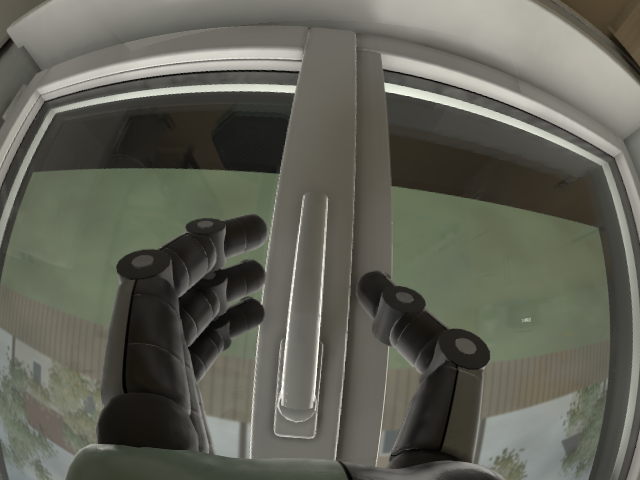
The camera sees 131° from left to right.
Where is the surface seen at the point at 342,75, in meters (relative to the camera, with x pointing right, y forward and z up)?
(0.024, 0.261, 0.174)

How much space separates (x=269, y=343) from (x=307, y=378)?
2.28 inches

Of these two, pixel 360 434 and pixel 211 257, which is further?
pixel 360 434

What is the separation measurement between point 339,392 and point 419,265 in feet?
6.387

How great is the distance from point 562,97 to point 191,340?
0.638 metres

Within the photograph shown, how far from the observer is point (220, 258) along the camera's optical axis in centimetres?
10.3

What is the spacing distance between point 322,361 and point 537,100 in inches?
19.70

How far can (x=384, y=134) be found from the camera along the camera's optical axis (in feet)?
0.870

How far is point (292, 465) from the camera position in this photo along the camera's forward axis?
3.0cm

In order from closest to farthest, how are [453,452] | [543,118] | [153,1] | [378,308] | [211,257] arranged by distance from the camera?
[453,452]
[211,257]
[378,308]
[153,1]
[543,118]

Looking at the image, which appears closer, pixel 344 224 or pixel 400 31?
pixel 344 224

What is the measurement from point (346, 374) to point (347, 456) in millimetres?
71

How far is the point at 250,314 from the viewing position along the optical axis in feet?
0.429

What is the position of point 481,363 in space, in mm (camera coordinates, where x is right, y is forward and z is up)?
(54, 77, -42)

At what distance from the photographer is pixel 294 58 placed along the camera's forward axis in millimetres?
289

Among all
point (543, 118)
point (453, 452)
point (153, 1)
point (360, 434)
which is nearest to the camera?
point (453, 452)

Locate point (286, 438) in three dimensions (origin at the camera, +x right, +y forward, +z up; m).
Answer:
(-0.023, 0.158, -0.137)

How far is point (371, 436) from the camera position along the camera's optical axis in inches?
7.07

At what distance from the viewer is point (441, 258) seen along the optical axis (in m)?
2.005

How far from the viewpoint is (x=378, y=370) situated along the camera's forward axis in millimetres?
197

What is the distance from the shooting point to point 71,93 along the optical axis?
29.4 cm

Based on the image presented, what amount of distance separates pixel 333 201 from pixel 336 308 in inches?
3.18

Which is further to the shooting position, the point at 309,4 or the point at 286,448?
the point at 309,4
